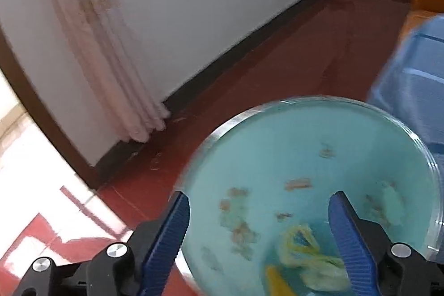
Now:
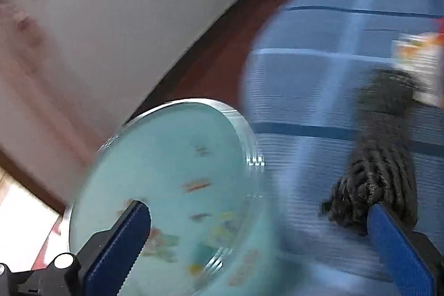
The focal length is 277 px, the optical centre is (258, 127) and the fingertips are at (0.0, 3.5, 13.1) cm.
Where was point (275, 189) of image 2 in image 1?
out of view
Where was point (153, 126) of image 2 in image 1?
[288, 116]
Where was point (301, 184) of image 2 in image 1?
out of view
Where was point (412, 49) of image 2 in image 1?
out of view
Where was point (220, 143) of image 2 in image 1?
[354, 149]
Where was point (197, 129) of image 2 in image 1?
[335, 130]
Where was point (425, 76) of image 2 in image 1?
out of view
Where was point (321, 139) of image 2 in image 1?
out of view
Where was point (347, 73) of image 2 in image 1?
out of view
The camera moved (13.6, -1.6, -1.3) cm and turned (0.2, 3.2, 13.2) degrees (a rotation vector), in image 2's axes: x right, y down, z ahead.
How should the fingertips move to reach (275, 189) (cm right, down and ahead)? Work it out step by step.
Match in image 1: out of view, so can't triangulate
Depth ≈ 18.0 cm
Right of the camera = (x - centre x) * depth / focal length = (275 - 258) * 18.0 / 277 = 1.1 cm
Down from the camera = (y - centre y) * depth / focal length = (189 - 127) * 18.0 / 277 = 4.0 cm
Offset = (right, down, depth) - fingertips = (1.1, 4.0, 18.0) - (0.0, 3.5, 13.1) = (1.1, 0.5, 4.9) cm
Between the fingers? no
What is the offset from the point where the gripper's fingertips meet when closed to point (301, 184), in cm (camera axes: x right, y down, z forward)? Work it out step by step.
Match in image 1: out of view, so can't triangulate
Depth ≈ 17.1 cm
Right of the camera = (x - centre x) * depth / focal length = (301 - 258) * 17.1 / 277 = 2.7 cm
Down from the camera = (y - centre y) * depth / focal length = (184 - 127) * 17.1 / 277 = 3.5 cm
Offset = (right, down, depth) - fingertips = (2.7, 3.5, 17.1) - (0.0, 3.5, 13.1) = (2.7, 0.0, 4.0) cm
Between the fingers? no
